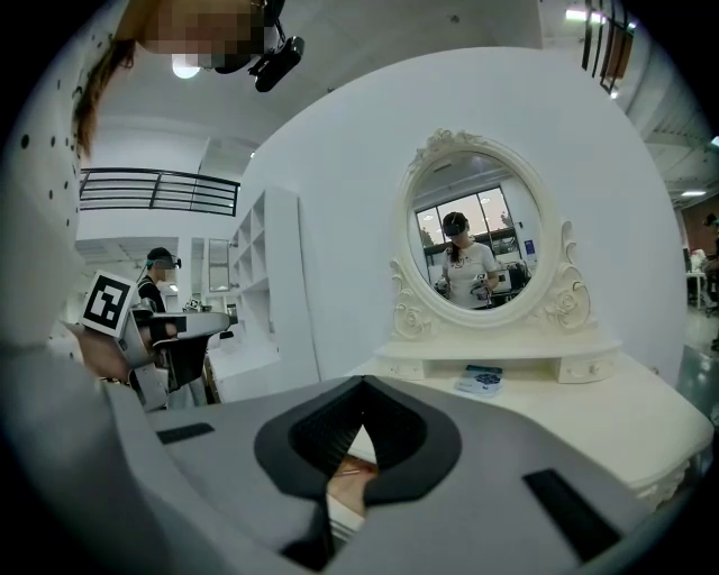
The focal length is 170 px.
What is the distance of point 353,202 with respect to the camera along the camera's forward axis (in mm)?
805

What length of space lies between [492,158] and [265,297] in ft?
6.13

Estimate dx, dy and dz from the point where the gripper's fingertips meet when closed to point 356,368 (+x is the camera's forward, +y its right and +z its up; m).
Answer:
(0.560, -0.017, -0.265)

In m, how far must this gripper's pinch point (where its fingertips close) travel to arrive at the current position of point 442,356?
0.43

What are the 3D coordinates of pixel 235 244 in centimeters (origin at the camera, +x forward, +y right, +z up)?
(154.4, -136.4, 51.3)

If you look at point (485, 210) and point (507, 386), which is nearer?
point (507, 386)

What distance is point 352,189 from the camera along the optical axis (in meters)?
0.81

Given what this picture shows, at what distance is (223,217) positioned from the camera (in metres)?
2.55

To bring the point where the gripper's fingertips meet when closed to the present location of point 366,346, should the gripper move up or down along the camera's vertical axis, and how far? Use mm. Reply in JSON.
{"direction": "down", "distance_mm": 213}

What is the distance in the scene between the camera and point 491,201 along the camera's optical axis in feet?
1.47

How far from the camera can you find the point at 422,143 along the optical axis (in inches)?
19.75

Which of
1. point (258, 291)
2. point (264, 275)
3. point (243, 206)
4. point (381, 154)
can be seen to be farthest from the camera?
point (243, 206)

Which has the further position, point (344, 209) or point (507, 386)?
point (344, 209)

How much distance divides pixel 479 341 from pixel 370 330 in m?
0.46

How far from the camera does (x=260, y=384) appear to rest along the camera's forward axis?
0.79 m

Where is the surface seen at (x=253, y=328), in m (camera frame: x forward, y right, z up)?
(1.405, -1.012, -0.340)

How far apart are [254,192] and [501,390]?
2.92 m

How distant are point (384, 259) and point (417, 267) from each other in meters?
0.16

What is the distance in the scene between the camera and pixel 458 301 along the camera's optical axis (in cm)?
53.1

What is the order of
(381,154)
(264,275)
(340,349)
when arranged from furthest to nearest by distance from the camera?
(264,275) → (340,349) → (381,154)

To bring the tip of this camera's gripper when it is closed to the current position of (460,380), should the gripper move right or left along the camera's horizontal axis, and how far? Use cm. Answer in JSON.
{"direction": "right", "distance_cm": 29.3}

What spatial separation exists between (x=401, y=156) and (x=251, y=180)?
2656 millimetres

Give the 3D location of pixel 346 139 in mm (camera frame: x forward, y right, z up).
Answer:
(813, -94, 909)

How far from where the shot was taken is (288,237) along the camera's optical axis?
3.456 feet

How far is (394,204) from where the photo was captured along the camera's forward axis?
2.054 feet

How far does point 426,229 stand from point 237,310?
1.82 metres

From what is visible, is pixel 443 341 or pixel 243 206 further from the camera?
pixel 243 206
